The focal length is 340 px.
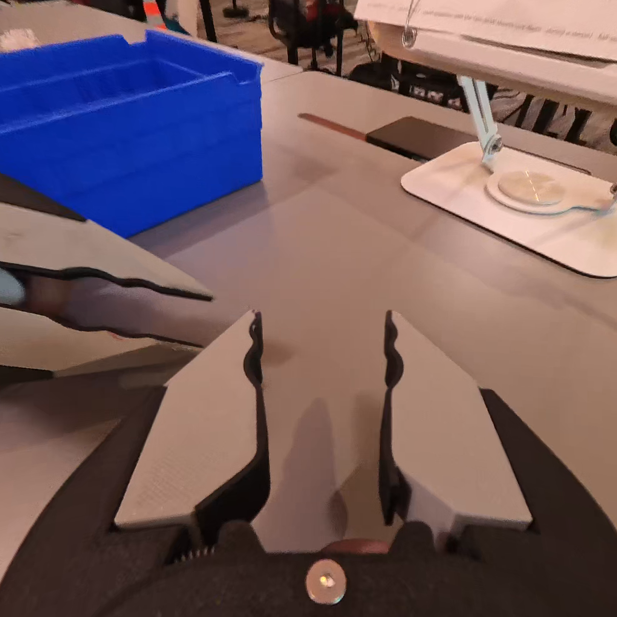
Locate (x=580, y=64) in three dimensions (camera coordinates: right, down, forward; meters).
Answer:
(0.156, -0.138, 0.206)

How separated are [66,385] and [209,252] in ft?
0.494

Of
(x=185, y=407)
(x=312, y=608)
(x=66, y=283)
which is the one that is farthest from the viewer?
(x=66, y=283)

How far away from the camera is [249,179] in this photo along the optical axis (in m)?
0.389

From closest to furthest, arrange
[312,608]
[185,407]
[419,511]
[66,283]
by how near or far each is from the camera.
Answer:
[312,608] < [419,511] < [185,407] < [66,283]

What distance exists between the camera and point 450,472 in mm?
65

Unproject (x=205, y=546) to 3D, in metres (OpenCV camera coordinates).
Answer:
(-0.020, 0.046, 0.062)

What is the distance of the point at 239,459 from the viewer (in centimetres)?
7.0

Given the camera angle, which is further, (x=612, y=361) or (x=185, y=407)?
(x=612, y=361)

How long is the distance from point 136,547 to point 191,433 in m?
0.025

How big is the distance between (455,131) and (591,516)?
0.533 meters

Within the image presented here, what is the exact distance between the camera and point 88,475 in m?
0.067

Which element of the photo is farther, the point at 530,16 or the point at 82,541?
the point at 530,16

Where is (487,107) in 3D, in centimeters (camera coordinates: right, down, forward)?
(17.7, -19.6, 35.3)

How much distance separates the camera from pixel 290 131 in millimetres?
497

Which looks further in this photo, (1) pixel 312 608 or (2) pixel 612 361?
(2) pixel 612 361

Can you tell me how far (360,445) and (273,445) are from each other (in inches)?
1.90

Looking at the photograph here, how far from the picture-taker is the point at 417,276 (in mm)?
280

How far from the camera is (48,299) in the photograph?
0.192 meters

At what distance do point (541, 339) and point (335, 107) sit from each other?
0.480 meters

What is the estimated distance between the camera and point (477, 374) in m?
0.211

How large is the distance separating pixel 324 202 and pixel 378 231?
7.3cm

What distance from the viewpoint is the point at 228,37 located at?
461.3 centimetres
